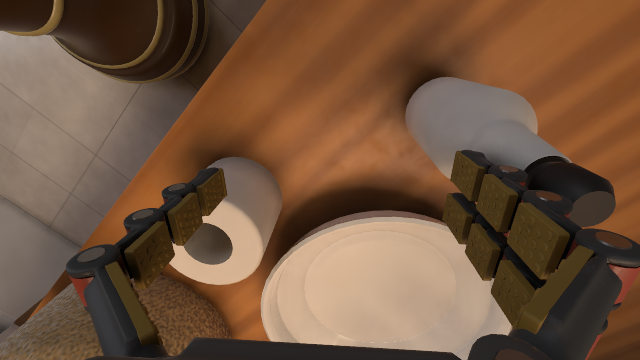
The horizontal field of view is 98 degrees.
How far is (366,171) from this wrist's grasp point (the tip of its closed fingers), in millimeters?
159

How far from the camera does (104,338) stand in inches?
2.92

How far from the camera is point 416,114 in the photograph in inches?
9.44

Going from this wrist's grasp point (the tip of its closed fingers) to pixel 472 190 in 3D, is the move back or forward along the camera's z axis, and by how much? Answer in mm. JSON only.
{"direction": "back", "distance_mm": 33}

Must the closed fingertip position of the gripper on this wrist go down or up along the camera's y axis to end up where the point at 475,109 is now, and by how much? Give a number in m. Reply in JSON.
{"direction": "up", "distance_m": 0.046}

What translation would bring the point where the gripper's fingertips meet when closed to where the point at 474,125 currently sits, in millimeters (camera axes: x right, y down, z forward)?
(86, -35, 3)

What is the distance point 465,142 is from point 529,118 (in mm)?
41

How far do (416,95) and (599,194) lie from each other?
176 millimetres

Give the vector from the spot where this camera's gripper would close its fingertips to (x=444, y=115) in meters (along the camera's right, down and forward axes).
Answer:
(0.074, -0.045, 0.018)

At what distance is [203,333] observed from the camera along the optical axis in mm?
388

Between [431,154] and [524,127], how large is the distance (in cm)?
5.8

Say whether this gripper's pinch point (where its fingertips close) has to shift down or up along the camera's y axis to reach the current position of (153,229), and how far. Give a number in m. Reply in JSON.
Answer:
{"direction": "down", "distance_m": 0.017}

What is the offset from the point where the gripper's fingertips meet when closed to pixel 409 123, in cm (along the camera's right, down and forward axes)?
(7.5, -5.5, 9.4)

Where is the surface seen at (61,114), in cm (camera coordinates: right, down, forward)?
(-115.7, -29.3, 126.0)

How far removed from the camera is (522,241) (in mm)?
99

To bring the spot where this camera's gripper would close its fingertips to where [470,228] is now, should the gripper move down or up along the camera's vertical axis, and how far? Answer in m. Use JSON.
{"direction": "down", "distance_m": 0.023}

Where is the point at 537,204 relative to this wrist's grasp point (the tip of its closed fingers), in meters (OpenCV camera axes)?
(0.068, 0.007, -0.069)

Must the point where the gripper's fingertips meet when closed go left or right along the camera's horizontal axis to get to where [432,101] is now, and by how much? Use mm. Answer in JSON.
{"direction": "right", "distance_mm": 79}

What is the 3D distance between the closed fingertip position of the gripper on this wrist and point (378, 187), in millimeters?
171

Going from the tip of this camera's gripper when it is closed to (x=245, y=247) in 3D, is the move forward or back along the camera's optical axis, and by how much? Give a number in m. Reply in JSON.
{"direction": "forward", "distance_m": 0.090}
